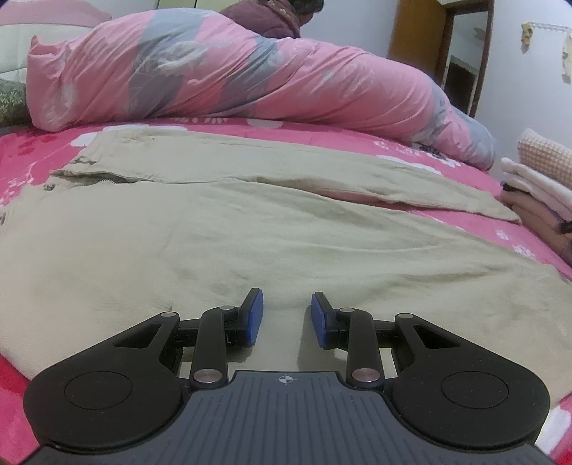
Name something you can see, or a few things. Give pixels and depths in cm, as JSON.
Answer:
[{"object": "person", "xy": [275, 18], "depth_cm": 66.6}, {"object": "pink flowered bedsheet", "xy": [464, 222], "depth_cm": 34.4}, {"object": "wooden cabinet", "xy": [414, 28], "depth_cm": 163.4}]

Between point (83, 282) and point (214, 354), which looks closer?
point (214, 354)

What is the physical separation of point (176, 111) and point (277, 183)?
17.56 inches

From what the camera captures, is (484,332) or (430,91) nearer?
(484,332)

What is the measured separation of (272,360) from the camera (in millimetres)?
120

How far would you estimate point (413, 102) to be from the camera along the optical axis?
659mm

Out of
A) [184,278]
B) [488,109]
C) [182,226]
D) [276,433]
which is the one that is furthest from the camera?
[488,109]

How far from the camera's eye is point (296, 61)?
0.544 m

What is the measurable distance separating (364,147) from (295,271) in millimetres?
519

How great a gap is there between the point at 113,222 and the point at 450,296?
0.270m

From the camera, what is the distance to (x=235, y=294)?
0.151 meters

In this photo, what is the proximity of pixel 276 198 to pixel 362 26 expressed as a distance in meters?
2.499

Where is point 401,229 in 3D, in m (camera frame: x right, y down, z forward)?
(0.110, -0.007, 0.243)

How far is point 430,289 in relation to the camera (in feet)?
0.614

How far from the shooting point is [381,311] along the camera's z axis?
0.161m

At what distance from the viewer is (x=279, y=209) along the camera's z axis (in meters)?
0.237

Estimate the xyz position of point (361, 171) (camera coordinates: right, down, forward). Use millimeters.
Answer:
(116, -100, 401)

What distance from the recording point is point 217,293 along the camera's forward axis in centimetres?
14.8
